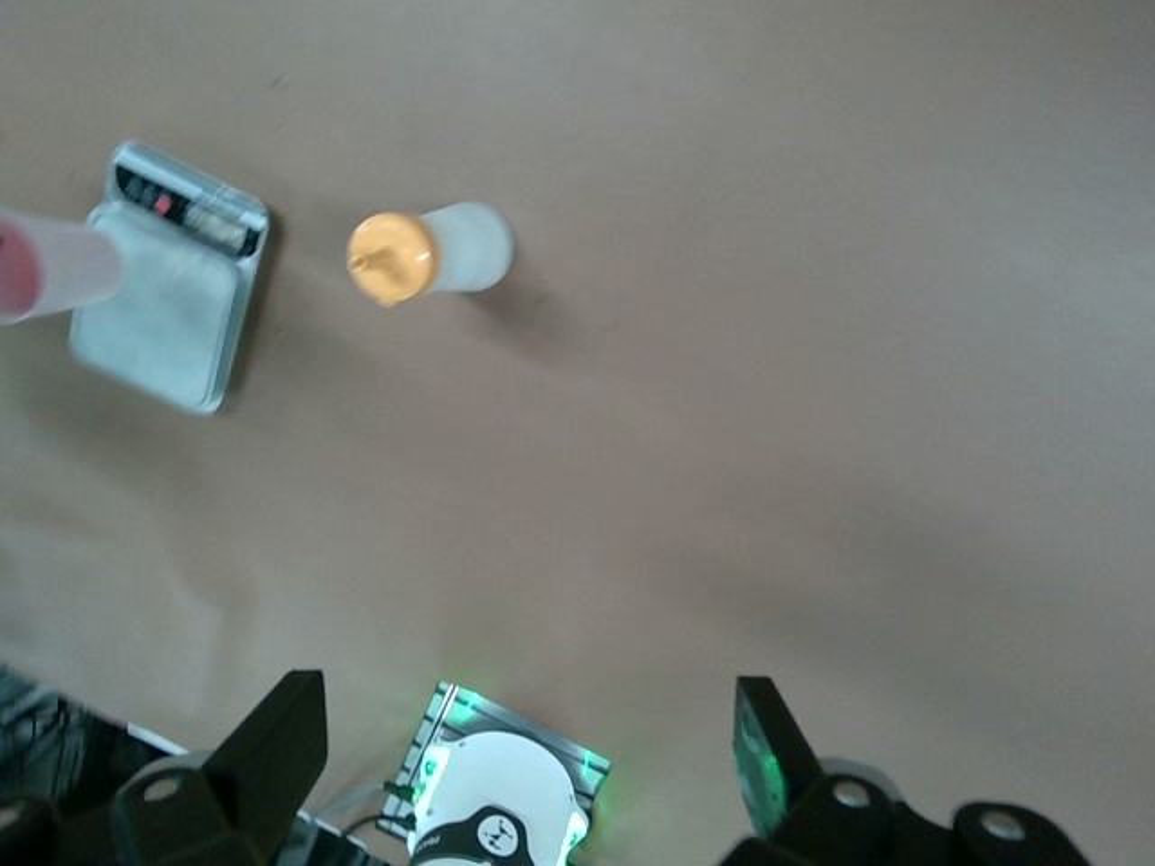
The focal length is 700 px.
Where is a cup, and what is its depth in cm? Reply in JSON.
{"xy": [455, 248], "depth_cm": 45.7}
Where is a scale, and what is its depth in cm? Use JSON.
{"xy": [190, 235], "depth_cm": 59.5}
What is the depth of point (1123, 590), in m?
0.566
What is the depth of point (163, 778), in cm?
10.7
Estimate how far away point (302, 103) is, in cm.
56.7
